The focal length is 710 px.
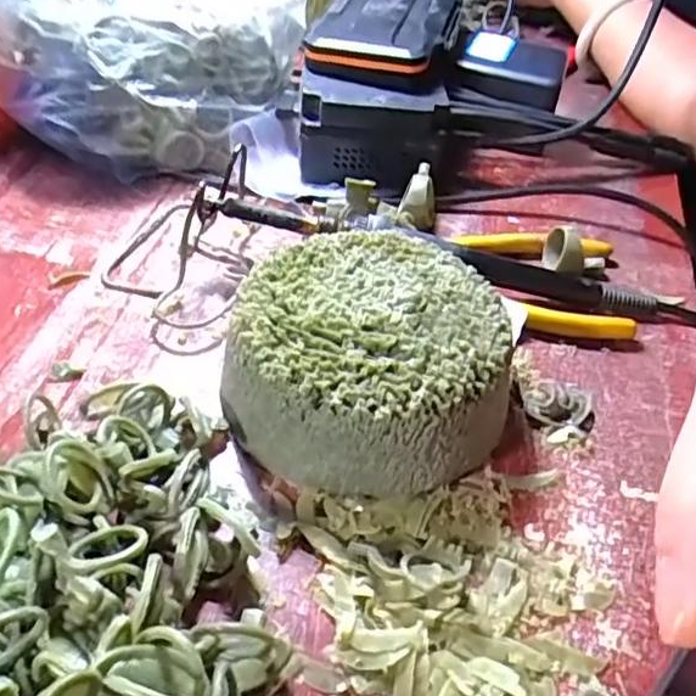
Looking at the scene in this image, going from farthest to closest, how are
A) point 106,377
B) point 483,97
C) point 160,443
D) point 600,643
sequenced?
1. point 483,97
2. point 106,377
3. point 160,443
4. point 600,643

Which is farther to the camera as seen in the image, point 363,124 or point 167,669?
point 363,124

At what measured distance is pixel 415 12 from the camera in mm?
399

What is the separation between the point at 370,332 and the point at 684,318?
172mm

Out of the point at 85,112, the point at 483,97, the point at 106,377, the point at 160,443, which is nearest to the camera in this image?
the point at 160,443

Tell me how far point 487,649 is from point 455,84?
1.000ft

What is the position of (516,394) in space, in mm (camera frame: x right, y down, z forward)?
(68, 19, 287)

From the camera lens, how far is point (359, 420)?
0.227 metres

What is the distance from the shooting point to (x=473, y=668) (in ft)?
0.669

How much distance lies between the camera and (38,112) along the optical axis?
1.153ft

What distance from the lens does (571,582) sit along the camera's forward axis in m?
0.229

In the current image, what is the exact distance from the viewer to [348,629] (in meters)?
0.210

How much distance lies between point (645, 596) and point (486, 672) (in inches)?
2.46

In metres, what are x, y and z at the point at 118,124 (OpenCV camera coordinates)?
(-0.117, -0.114, 0.357)

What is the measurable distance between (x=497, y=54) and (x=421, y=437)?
304 millimetres

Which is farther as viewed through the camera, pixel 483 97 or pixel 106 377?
pixel 483 97

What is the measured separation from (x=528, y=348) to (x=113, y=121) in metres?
0.234

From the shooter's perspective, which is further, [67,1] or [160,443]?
[67,1]

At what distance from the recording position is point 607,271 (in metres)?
0.356

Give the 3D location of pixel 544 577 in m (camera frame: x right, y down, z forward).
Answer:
(0.063, 0.074, 0.229)

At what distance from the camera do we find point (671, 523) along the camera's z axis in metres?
0.113

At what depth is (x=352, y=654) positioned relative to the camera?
205mm

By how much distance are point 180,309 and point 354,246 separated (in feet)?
0.287
